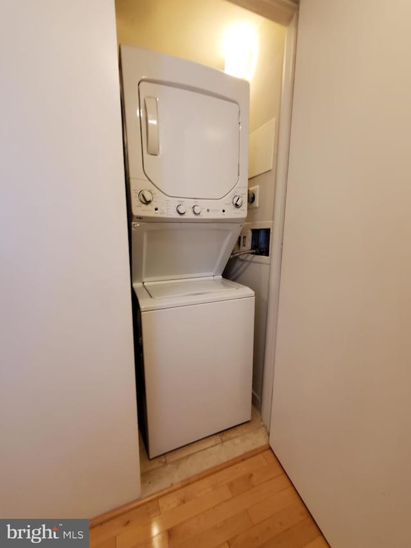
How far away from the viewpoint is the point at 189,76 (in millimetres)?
1010

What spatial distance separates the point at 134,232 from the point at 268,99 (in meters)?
1.14

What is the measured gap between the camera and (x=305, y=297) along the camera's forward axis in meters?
0.97

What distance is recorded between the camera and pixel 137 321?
3.83 feet

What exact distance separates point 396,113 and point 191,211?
808 millimetres

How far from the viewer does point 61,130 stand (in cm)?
65

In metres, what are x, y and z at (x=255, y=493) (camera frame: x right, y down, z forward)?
(0.25, 1.11, 1.07)

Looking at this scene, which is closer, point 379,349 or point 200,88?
point 379,349

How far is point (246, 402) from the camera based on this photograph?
4.62 ft

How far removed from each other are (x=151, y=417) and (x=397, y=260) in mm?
1293

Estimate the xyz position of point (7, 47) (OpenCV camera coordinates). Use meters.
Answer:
(-0.54, -0.62, 0.57)

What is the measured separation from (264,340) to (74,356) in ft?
3.63

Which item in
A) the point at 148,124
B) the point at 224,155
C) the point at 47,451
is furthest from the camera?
the point at 224,155

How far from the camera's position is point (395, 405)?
622 mm

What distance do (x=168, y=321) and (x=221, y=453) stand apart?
899mm

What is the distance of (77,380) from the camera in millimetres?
791

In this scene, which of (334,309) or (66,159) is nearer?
(66,159)

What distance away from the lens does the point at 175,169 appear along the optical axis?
3.46ft

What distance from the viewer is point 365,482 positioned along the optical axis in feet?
2.34

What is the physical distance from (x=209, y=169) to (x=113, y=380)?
109 centimetres

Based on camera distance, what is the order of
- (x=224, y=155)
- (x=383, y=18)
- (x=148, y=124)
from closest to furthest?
1. (x=383, y=18)
2. (x=148, y=124)
3. (x=224, y=155)

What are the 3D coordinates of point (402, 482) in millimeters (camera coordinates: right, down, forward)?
(566, 598, 604)

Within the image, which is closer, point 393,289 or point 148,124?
point 393,289
